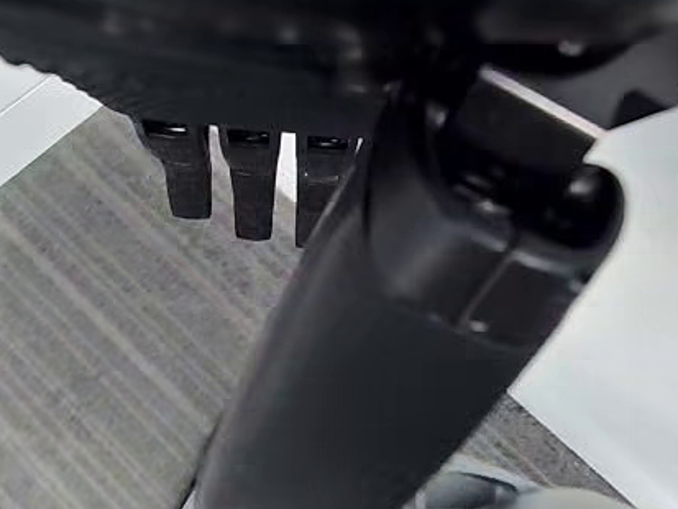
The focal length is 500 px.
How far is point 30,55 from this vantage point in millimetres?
62

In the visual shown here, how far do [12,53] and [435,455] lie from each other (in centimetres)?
7.5

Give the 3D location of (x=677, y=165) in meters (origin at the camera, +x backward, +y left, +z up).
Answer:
(-0.248, -0.166, 0.044)

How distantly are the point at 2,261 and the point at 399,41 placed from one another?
69.7cm

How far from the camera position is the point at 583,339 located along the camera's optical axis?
49.0 centimetres

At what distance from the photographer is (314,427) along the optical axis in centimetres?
6.6

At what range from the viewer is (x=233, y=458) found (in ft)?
0.243

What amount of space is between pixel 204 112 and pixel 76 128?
701mm

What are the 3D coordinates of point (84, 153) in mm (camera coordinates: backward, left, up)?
(-668, 346, 137)

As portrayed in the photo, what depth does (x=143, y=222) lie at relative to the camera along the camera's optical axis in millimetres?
649

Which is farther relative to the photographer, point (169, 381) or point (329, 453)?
point (169, 381)

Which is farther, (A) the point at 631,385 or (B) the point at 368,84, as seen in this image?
(A) the point at 631,385

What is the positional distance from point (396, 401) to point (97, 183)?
69.1 cm

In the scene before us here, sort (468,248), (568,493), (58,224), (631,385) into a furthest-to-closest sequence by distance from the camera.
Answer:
(58,224) → (631,385) → (568,493) → (468,248)

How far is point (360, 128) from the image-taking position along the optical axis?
7.5cm

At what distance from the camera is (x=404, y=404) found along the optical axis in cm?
6.2

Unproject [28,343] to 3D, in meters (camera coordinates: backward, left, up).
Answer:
(-0.585, 0.368, -0.106)

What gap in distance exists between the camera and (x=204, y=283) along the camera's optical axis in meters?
0.637

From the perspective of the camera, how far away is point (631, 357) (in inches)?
17.63

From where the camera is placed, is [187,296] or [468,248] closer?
[468,248]

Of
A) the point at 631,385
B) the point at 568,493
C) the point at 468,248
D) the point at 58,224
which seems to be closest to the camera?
the point at 468,248

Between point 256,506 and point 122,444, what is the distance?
0.572 metres

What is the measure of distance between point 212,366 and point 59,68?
0.580 metres
